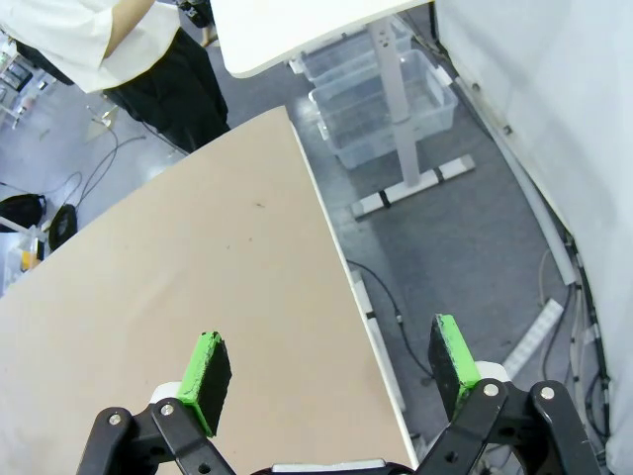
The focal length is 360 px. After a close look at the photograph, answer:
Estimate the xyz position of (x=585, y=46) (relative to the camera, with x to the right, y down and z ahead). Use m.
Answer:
(0.567, -0.423, 0.505)

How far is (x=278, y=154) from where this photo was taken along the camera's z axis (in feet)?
1.529

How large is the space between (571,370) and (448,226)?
69.4 centimetres

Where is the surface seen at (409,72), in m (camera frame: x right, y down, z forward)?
(0.409, -0.762, 1.402)

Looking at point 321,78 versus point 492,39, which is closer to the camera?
point 492,39

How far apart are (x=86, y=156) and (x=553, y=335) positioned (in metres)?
2.832

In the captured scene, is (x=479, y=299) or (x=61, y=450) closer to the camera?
(x=61, y=450)

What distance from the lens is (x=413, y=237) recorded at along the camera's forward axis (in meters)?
1.252

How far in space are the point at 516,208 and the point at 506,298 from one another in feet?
1.134

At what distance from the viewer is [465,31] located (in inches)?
42.56

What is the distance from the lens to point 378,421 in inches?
12.62

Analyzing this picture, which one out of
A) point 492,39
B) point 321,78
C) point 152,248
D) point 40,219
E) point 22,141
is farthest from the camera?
point 22,141

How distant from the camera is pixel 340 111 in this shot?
1488 millimetres

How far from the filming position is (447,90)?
125.7cm

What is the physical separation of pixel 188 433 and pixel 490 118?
59.36 inches

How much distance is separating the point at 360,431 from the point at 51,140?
11.121ft

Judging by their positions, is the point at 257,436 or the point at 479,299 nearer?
the point at 257,436

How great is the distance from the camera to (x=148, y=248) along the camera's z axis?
47.1cm

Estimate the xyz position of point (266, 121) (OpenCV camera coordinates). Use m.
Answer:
(-0.074, -0.181, 0.493)

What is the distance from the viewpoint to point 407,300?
118.1cm

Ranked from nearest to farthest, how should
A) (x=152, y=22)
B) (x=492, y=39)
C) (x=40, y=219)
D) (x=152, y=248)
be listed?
(x=152, y=248) → (x=152, y=22) → (x=492, y=39) → (x=40, y=219)

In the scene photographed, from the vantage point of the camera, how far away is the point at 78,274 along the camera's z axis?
1.633 ft

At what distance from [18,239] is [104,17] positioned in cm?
214.1
